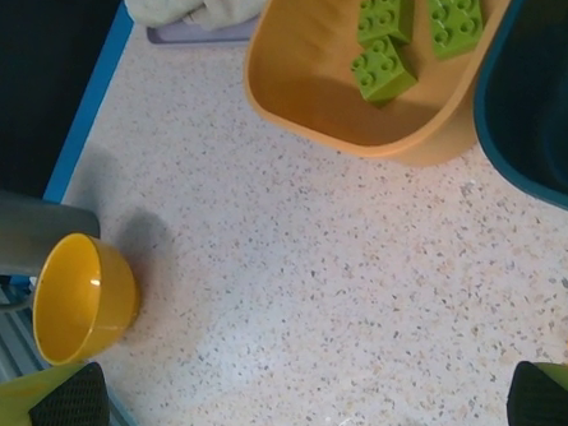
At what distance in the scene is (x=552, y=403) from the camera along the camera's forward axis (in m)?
0.078

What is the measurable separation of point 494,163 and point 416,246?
97 mm

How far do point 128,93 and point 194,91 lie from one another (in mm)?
120

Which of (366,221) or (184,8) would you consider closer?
(366,221)

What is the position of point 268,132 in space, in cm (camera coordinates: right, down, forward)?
(-1.2, -6.5, 39.8)

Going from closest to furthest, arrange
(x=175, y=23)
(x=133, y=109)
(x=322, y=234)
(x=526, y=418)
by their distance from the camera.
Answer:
(x=526, y=418)
(x=322, y=234)
(x=175, y=23)
(x=133, y=109)

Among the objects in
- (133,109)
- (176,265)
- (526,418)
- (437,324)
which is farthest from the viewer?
(133,109)

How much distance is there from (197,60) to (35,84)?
0.843ft

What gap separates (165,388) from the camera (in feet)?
1.356

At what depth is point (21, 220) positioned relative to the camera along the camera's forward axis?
0.474 m

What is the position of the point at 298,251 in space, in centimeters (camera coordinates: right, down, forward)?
(1.0, 2.7, 35.4)

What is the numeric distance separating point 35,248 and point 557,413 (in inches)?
19.56

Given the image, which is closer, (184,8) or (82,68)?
(184,8)

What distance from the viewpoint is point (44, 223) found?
49.2 cm

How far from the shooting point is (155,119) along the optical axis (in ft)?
1.669

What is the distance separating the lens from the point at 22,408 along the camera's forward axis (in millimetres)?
73

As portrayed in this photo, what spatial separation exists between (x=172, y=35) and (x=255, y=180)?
212mm

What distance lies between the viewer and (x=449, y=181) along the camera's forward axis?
292 millimetres

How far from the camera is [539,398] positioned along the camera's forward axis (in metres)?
0.082

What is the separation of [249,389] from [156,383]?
106mm

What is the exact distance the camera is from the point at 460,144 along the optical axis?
26.6 centimetres

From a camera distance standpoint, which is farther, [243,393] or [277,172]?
[277,172]

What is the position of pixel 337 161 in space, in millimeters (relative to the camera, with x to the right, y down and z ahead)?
(38, -36, 348)
